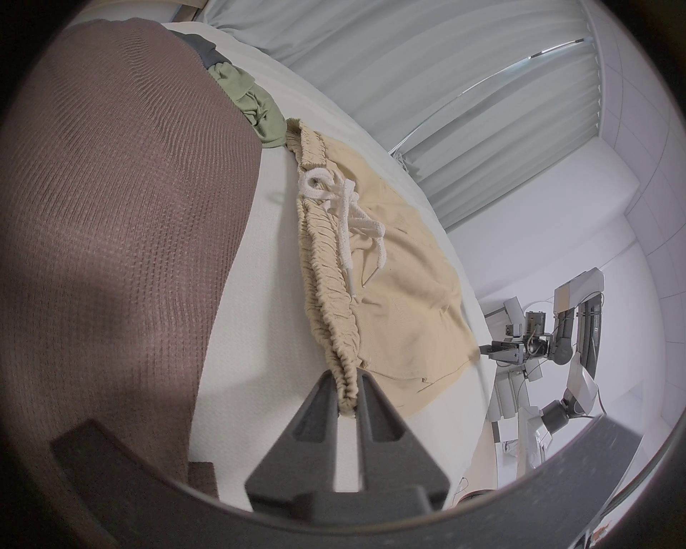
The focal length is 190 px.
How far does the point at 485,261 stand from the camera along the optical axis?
182.0 centimetres

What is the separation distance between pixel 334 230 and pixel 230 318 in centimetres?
9.1

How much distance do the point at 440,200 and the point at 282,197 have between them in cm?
191.9

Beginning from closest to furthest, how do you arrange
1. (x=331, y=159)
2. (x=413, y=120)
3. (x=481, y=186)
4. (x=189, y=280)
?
(x=189, y=280), (x=331, y=159), (x=413, y=120), (x=481, y=186)

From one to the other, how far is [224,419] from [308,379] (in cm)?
5.1

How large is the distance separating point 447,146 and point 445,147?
16 mm

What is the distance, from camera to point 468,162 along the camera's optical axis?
125.4cm

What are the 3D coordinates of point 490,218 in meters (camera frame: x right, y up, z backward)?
(1.682, 0.644, -1.713)

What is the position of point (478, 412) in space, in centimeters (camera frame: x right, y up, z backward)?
(29.6, -29.8, -28.7)

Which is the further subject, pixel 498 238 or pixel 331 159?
pixel 498 238

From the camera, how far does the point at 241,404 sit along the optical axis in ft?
0.228

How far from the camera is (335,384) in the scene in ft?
0.247

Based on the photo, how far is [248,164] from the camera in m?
0.119

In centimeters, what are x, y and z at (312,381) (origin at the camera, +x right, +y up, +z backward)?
(-1.8, -6.3, -10.0)

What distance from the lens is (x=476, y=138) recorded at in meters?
1.030

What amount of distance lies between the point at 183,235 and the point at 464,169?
1938 millimetres

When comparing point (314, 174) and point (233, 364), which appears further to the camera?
point (314, 174)

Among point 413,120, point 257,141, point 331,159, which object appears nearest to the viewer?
point 257,141

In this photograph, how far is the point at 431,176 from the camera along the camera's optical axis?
141.0 cm

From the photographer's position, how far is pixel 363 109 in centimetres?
89.0

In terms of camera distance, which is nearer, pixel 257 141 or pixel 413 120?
pixel 257 141

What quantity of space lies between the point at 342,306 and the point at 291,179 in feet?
0.476

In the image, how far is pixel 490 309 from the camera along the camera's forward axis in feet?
6.170
